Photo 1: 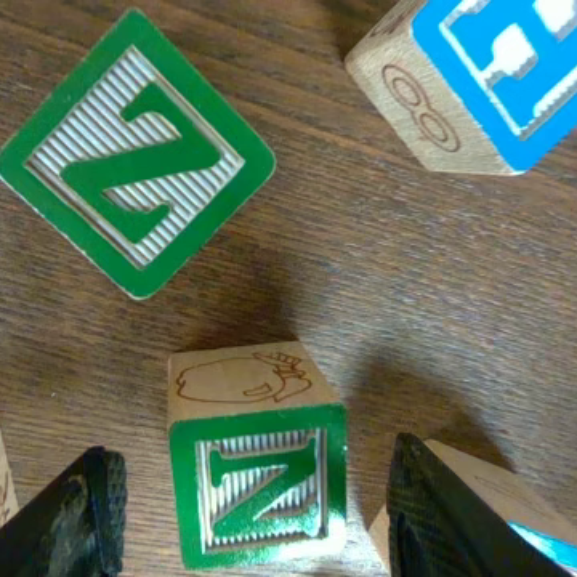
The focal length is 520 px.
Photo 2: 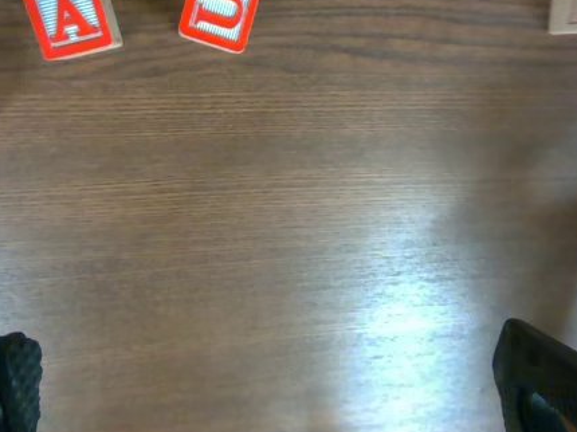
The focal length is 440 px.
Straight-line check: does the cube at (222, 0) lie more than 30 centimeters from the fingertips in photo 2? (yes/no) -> No
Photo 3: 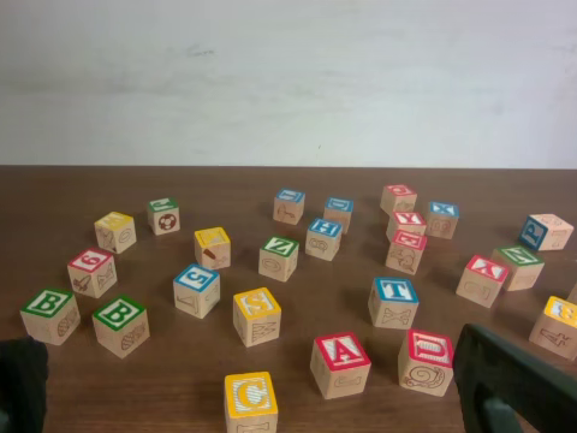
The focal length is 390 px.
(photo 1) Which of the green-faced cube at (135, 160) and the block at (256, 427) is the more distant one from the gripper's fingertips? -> The green-faced cube
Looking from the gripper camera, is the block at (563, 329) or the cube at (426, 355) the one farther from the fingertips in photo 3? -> The block
